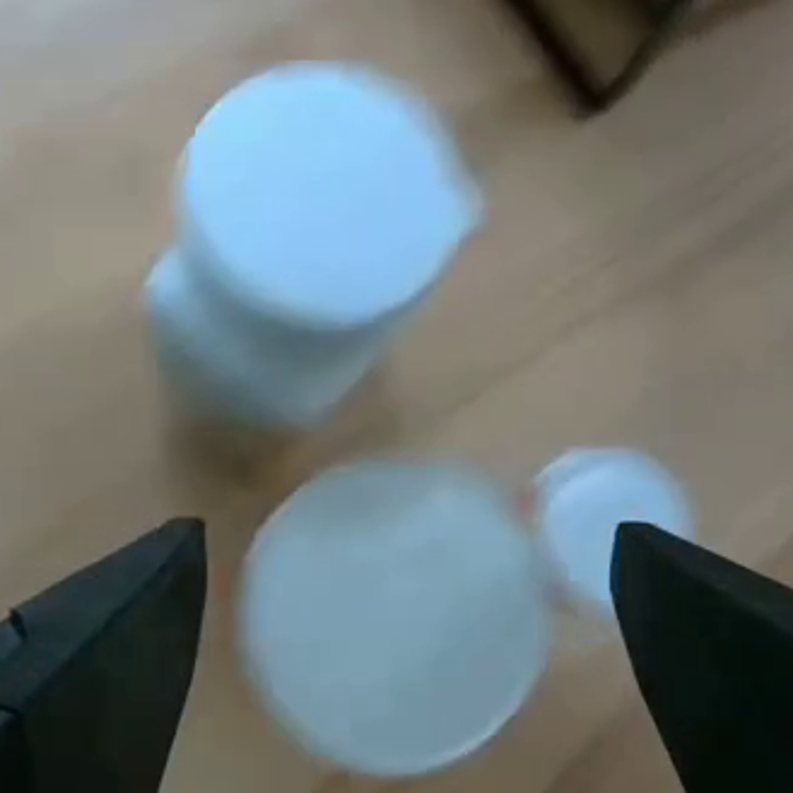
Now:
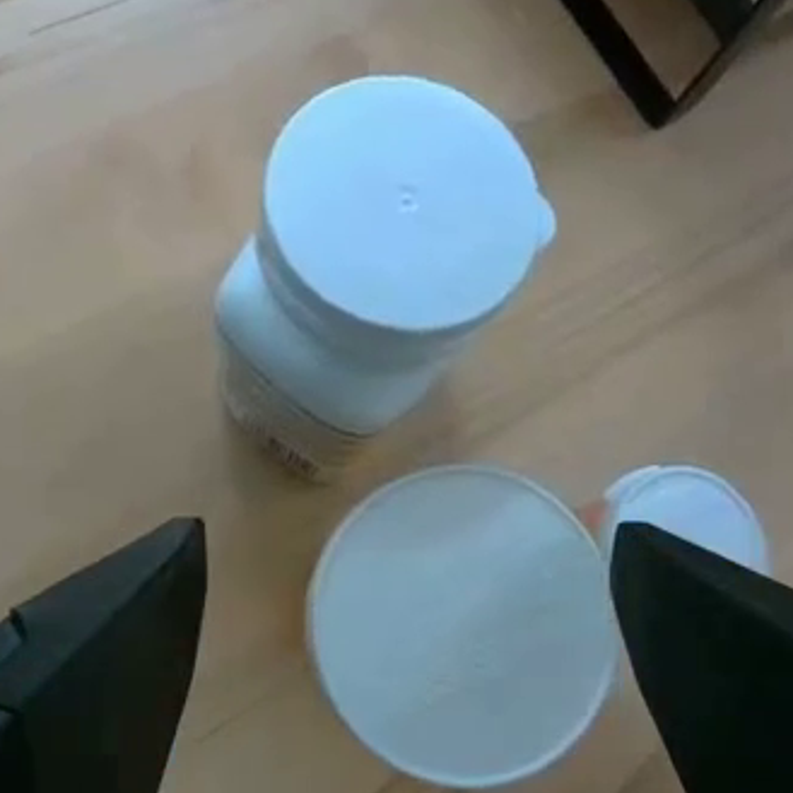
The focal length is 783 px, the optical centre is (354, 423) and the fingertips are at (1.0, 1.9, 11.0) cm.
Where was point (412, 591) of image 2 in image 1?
[341, 580]
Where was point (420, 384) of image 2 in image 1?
[346, 376]
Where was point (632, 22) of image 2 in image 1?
[564, 11]
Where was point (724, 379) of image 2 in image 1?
[656, 364]
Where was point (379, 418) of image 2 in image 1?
[308, 410]
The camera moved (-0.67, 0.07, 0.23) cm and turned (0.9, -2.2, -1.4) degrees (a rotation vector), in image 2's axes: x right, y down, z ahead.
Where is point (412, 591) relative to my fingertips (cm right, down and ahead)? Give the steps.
Match in image 1: (341, 580)
Lens distortion: small
With the camera's turn undone = (341, 580) rotated by (-0.9, 2.2, 1.4) degrees = (367, 593)
Shift in x = 367 − 412 = -45 px
Pixels from centre = 367 − 354 = 13 px
Depth = (focal length × move right − pixels from centre × move ahead) / shift = (783 × (-0.67) − 13 × 0.23) / (-45) = (-524.61 − 2.99) / (-45) = -527.6 / (-45) = 11.7 cm
Right of the camera = (x − centre x) × depth / focal length = (412 − 354) × 11.7 / 783 = 0.9 cm
Down from the camera = (y − centre y) × depth / focal length = (591 − 423) × 11.7 / 783 = 2.5 cm
From the fingertips = (right, down, depth) − fingertips = (0.9, 2.5, 11.7) − (1.0, 1.9, 11.0) = (-0.1, 0.6, 0.7) cm
Between the fingers? yes
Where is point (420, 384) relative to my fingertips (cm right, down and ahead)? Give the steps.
Match in image 1: (346, 376)
Lens distortion: small
With the camera's turn undone = (346, 376) rotated by (-0.9, 2.2, 1.4) degrees = (377, 389)
Shift in x = 377 − 420 = -43 px
Pixels from centre = 377 − 354 = 23 px
Depth = (focal length × move right − pixels from centre × move ahead) / shift = (783 × (-0.67) − 23 × 0.23) / (-43) = (-524.61 − 5.29) / (-43) = -529.9 / (-43) = 12.3 cm
Right of the camera = (x − centre x) × depth / focal length = (420 − 354) × 12.3 / 783 = 1.0 cm
Down from the camera = (y − centre y) × depth / focal length = (384 − 423) × 12.3 / 783 = -0.6 cm
From the fingertips = (right, down, depth) − fingertips = (1.0, -0.6, 12.3) − (1.0, 1.9, 11.0) = (0.0, -2.5, 1.3) cm
Between the fingers? no
